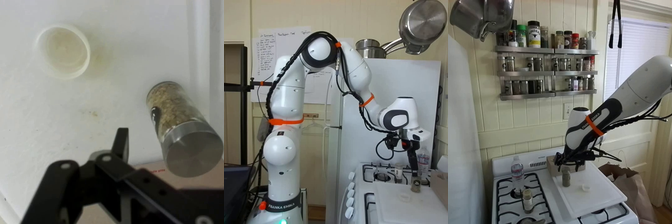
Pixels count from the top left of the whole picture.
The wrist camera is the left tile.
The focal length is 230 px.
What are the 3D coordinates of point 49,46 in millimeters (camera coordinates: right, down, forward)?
(-53, -58, 210)

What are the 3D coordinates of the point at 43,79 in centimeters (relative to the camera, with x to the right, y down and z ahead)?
(-6.5, -3.1, 23.0)

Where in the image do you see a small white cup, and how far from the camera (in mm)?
(65, 51), 212 mm

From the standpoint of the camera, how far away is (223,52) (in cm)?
25.2

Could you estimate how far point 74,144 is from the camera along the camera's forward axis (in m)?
0.269

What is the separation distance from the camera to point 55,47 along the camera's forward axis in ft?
0.691

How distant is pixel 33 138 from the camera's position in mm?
265

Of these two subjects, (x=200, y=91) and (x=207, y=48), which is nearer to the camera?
(x=207, y=48)

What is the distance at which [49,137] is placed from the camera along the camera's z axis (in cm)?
26.3

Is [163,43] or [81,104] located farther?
[81,104]

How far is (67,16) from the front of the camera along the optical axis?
0.665ft

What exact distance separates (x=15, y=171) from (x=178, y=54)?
229mm

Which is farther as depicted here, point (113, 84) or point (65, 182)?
point (113, 84)

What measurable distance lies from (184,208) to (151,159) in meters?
0.216

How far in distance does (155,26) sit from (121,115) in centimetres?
9.8

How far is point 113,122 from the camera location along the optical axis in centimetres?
25.5

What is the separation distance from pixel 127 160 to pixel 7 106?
0.153 m

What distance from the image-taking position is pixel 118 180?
3.74 inches
